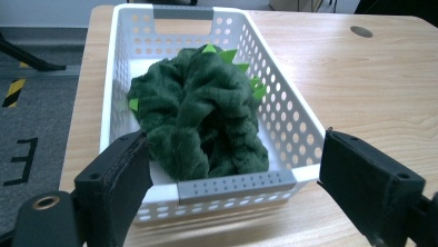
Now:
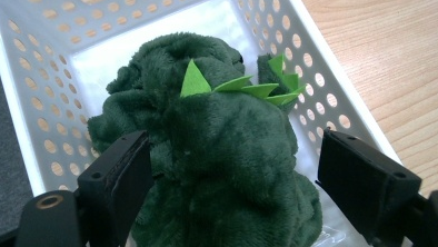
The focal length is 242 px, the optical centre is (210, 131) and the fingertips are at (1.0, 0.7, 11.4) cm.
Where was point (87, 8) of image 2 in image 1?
[154, 34]
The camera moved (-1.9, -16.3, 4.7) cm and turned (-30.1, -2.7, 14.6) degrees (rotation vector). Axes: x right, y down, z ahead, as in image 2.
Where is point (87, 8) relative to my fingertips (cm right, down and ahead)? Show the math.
In image 1: (154, 34)
Lens distortion: small
Without the rotation = (154, 34) rotated by (30.1, 2.7, -14.6) degrees = (89, -142)
Parallax in y = -142 - 8 = -150 px
Pixels from centre = -142 - 131 = -273 px
Depth = (focal length * move down - pixels from centre * move ahead) / parallax = (242 * (-16.3) - (-273) * 4.7) / (-150) = (-3944.6 - (-1283.1)) / (-150) = -2661.5 / (-150) = 17.7 cm
Right of the camera = (x - centre x) * depth / focal length = (87 - 210) * 17.7 / 242 = -9.0 cm
Down from the camera = (y - centre y) * depth / focal length = (8 - 131) * 17.7 / 242 = -9.0 cm
Offset = (right, down, depth) - fingertips = (-9.0, -9.0, 17.7) - (1.0, 0.7, 11.4) = (-10.0, -9.7, 6.3) cm
Between the fingers? no
